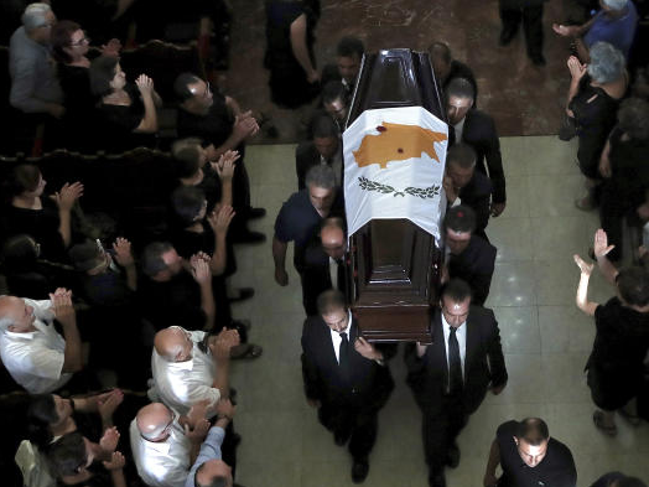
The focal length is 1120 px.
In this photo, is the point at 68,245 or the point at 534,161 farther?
the point at 534,161

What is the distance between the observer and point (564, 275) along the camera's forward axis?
7.47 meters

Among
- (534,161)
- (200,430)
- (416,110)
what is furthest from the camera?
(534,161)

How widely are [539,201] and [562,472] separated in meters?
2.87

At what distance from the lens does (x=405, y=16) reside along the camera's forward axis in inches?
351

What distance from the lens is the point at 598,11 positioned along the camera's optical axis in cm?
783

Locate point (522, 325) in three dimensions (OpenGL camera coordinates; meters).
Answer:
(1.29, -0.53, -7.27)

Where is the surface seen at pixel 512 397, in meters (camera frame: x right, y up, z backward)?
(1.18, -0.96, -6.96)

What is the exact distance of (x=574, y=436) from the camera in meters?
6.76

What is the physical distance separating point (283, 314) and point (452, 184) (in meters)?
1.62

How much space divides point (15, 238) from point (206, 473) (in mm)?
1983

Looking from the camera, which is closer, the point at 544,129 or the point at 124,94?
the point at 124,94

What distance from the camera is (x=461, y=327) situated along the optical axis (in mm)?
5770

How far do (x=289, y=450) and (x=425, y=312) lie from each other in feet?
4.71

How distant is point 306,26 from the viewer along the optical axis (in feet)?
25.6

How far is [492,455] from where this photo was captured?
5676 millimetres

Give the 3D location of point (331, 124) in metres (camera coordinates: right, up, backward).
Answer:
(0.04, 0.70, -6.63)

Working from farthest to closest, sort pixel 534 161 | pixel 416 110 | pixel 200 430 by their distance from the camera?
pixel 534 161
pixel 416 110
pixel 200 430

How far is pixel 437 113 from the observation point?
6.77m

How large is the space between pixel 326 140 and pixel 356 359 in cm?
140

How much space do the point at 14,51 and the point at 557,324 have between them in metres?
3.89

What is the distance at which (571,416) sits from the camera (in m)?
6.84
